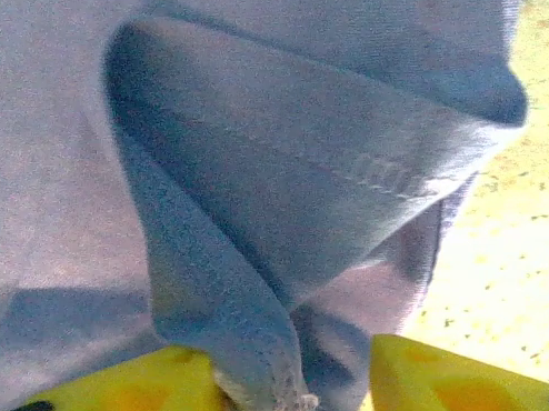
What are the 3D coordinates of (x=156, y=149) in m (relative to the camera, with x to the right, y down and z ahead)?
(-0.026, -0.012, 0.096)

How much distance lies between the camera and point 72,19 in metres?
0.09

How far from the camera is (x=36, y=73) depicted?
0.319 ft

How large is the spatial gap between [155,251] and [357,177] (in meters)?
0.04

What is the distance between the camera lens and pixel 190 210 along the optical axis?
9.2cm

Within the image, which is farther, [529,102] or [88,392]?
[529,102]

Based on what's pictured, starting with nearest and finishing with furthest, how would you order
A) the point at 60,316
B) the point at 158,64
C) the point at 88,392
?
the point at 88,392 < the point at 158,64 < the point at 60,316

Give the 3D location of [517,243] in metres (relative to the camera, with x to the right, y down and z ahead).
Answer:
(0.072, 0.011, 0.125)

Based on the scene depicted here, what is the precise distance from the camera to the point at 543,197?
120mm

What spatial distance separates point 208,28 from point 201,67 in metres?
0.01

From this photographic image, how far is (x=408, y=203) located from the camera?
0.295ft

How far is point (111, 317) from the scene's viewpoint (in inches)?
4.37

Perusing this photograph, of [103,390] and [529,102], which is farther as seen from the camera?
[529,102]

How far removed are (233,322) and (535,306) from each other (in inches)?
4.11

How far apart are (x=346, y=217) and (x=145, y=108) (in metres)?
0.05

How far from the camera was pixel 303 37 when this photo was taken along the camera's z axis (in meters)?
0.10

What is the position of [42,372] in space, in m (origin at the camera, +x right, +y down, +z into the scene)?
(-0.057, 0.041, 0.109)

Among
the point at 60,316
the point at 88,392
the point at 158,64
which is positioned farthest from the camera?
the point at 60,316

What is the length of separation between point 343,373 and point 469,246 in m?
0.05

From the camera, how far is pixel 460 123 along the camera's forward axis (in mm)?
81

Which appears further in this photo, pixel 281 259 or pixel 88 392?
pixel 281 259

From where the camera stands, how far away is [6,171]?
0.342 ft

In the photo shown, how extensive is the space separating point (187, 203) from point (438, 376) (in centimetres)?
5.7
